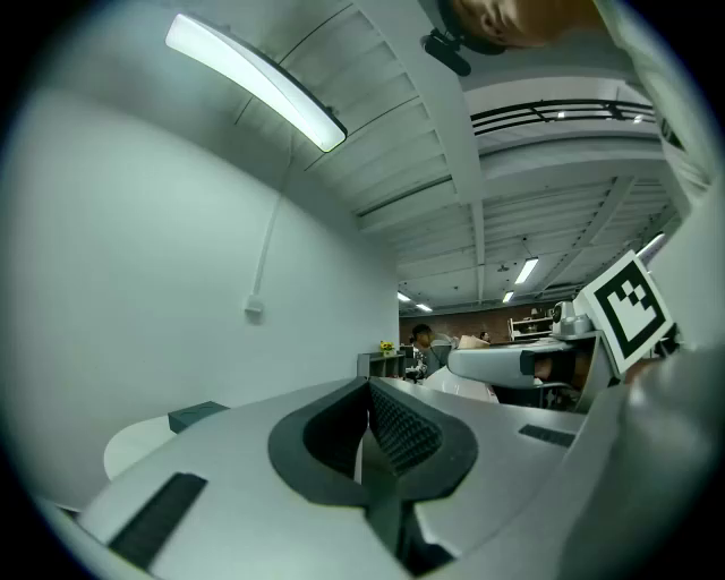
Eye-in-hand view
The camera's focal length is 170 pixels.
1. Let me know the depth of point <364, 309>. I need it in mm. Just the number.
1841
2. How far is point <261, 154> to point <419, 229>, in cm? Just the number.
208.0
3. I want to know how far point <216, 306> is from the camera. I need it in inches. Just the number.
29.5
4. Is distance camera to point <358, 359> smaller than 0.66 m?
No.
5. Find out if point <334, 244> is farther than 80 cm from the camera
Yes.
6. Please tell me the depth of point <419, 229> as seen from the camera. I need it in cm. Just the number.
231.6
